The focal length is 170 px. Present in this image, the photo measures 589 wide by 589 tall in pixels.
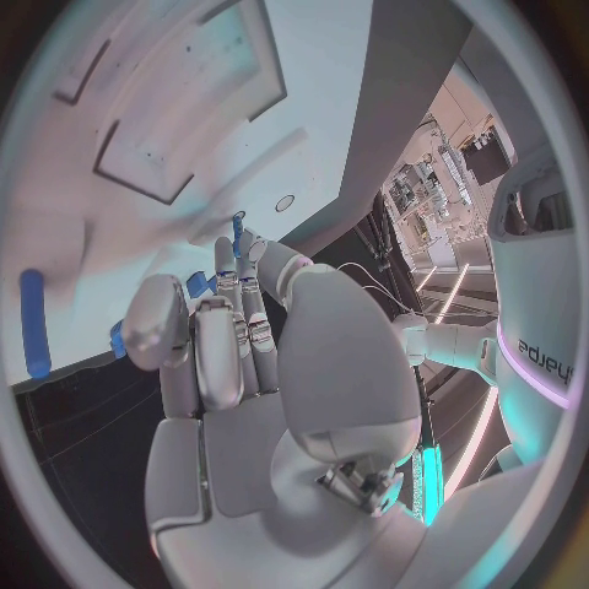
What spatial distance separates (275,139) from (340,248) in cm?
62.8

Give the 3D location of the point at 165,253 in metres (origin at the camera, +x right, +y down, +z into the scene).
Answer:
(-0.100, -0.026, 0.111)

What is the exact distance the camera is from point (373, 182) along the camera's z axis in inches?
10.71

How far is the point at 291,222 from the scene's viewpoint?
22.7 cm

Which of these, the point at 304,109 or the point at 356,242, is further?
the point at 356,242

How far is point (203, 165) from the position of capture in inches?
2.80

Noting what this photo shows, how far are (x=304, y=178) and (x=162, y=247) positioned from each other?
13.5 centimetres

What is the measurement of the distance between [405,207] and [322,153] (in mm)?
3714

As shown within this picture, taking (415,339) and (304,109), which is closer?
(304,109)

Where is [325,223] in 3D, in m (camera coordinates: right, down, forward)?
(0.081, -0.123, 0.347)

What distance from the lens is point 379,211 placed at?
0.598 m

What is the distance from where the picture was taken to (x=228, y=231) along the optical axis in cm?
14.6

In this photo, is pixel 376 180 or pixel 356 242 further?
pixel 356 242

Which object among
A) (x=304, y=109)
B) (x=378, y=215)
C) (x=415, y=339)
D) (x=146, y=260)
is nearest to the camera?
(x=304, y=109)

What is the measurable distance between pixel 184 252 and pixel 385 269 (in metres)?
0.719

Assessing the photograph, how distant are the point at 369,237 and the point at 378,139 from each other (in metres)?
0.593

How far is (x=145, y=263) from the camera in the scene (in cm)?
10.2

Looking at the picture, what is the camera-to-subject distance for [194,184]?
0.258 feet

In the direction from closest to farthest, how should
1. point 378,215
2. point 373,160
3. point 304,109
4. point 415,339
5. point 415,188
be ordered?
1. point 304,109
2. point 373,160
3. point 415,339
4. point 378,215
5. point 415,188

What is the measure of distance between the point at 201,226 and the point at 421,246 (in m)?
4.001

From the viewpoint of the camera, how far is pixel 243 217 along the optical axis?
14.1 centimetres

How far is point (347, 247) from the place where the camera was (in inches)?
26.19

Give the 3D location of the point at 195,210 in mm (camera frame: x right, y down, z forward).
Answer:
(-64, -46, 98)
